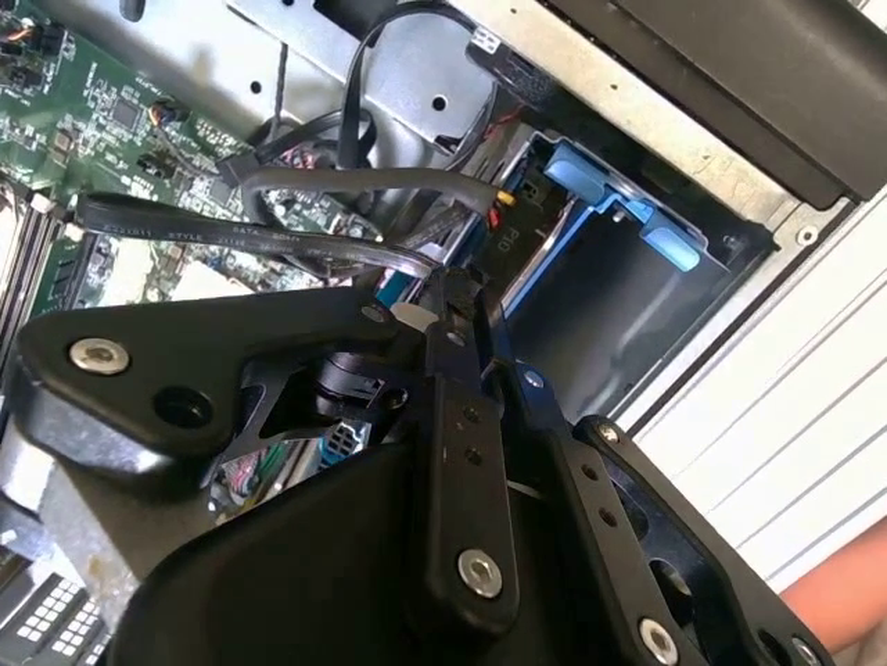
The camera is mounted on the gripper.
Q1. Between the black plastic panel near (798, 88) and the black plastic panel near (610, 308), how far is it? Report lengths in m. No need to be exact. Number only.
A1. 0.10

